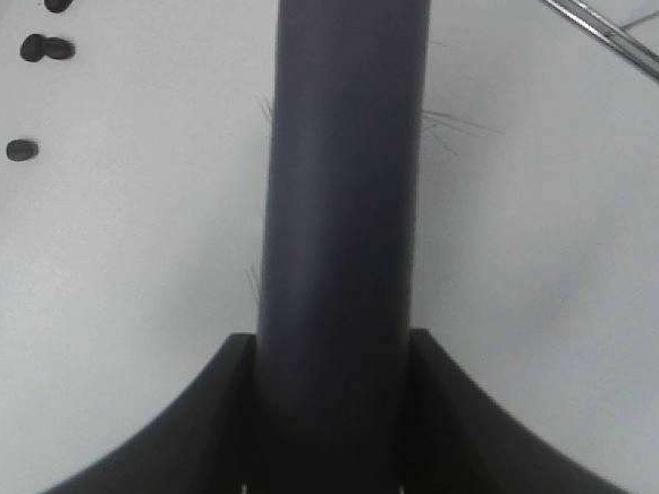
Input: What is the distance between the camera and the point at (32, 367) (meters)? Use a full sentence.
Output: Looking through the camera, the point at (32, 367) is about 0.231 m away.
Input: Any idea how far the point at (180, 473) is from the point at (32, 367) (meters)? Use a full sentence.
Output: The point at (180, 473) and the point at (32, 367) are 0.191 m apart.
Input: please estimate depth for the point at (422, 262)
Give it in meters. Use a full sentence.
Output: The z-distance from the camera to the point at (422, 262) is 0.256 m.
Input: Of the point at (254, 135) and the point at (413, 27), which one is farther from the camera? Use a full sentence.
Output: Depth comparison of the point at (413, 27) and the point at (254, 135): the farther is the point at (254, 135).
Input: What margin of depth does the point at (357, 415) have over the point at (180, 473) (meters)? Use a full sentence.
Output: The offset in depth of the point at (357, 415) relative to the point at (180, 473) is 0.025 m.
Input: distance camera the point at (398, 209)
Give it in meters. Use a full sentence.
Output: The depth at the point at (398, 209) is 0.098 m.
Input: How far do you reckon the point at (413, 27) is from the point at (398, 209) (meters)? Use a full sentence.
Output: The segment joining the point at (413, 27) and the point at (398, 209) has a length of 0.032 m.
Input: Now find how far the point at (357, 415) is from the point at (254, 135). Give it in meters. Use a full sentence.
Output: The point at (254, 135) and the point at (357, 415) sit about 0.165 m from each other.
